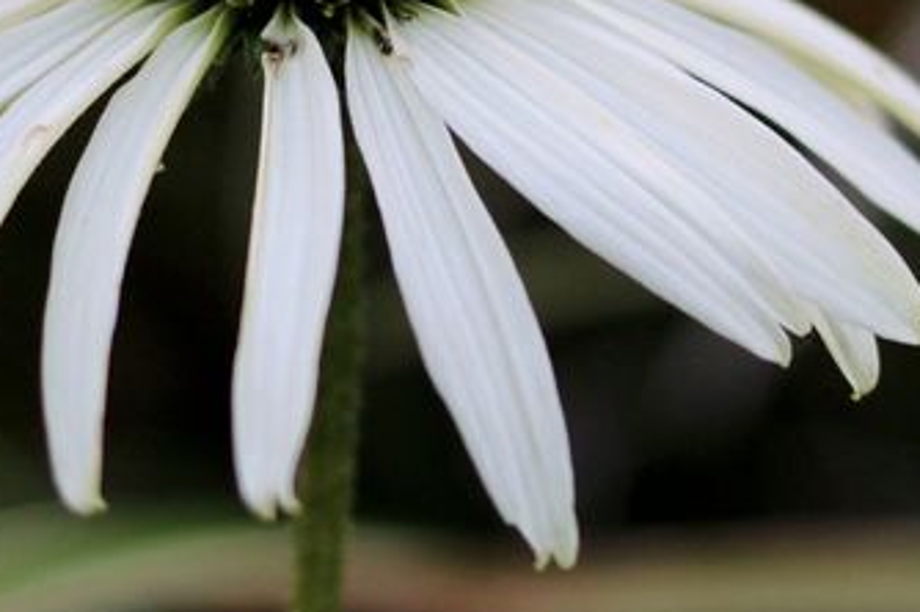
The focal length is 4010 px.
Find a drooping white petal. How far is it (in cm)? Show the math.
Position in the image: (464, 301)
Endpoints: (359, 26), (563, 561)
Size in the image = sqrt((563 - 359)^2 + (561 - 26)^2) = 573 px
Physical size: about 3.3 cm
Distance from the camera = focal length * physical size / size in the image = 4010 * 3.3 / 573 = 23.1 cm
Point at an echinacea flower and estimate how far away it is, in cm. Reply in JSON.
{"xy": [364, 15], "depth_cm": 25.5}
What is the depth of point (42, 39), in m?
0.25
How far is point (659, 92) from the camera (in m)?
0.24
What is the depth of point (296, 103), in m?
0.24
